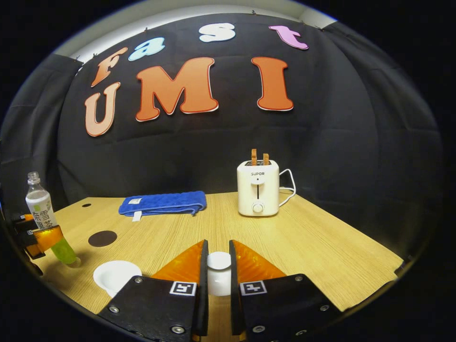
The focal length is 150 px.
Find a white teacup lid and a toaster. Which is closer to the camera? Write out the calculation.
White teacup lid: pixel (220, 260), depth ≈ 11.8 cm
Toaster: pixel (257, 188), depth ≈ 42.6 cm
Depths: 11.8 < 42.6
Closer: white teacup lid
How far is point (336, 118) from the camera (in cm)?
47.7
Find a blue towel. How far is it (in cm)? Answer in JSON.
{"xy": [162, 203], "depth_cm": 57.8}
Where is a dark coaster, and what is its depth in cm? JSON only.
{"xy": [103, 238], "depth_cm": 33.1}
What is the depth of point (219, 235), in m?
0.373
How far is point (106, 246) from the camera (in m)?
0.294
